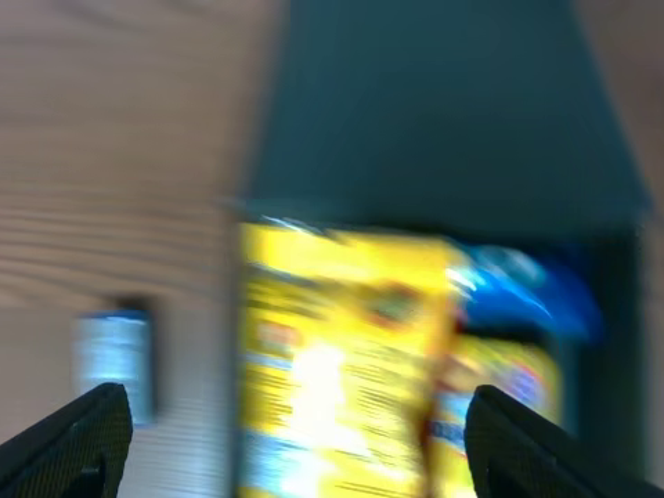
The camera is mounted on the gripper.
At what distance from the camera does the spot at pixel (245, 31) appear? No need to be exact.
33 centimeters

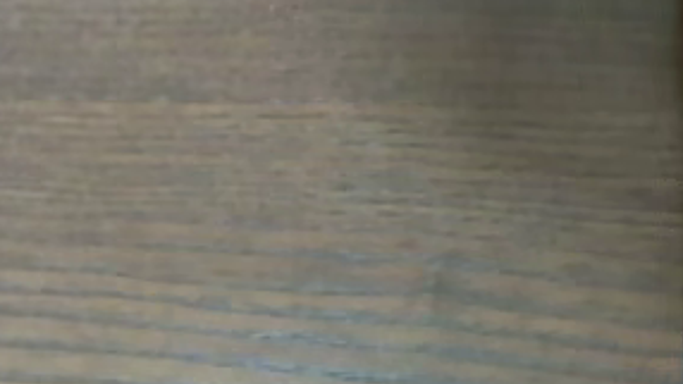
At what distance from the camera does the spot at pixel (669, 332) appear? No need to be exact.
26 centimeters

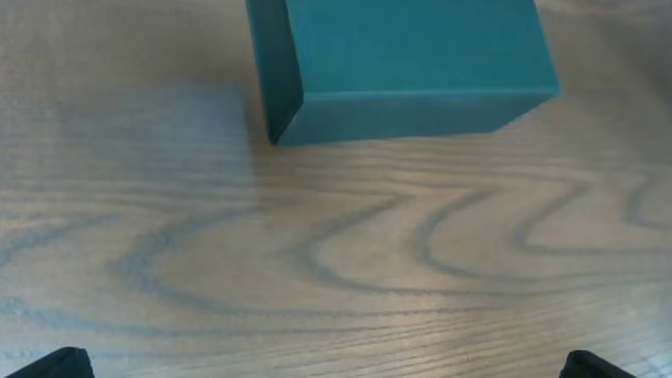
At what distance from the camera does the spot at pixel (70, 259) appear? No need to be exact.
30 centimeters

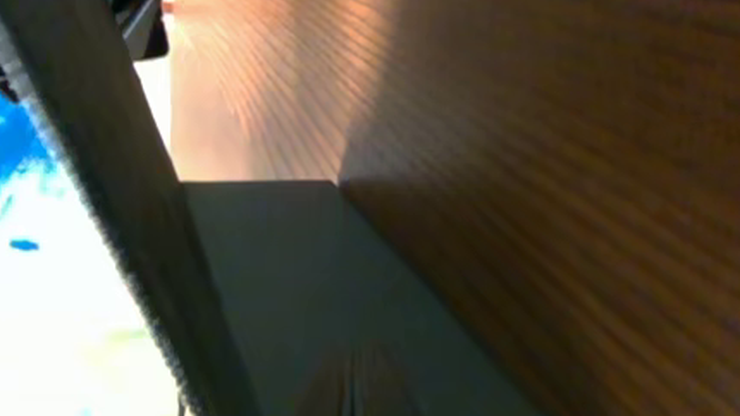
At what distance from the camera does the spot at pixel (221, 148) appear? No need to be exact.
54 centimeters

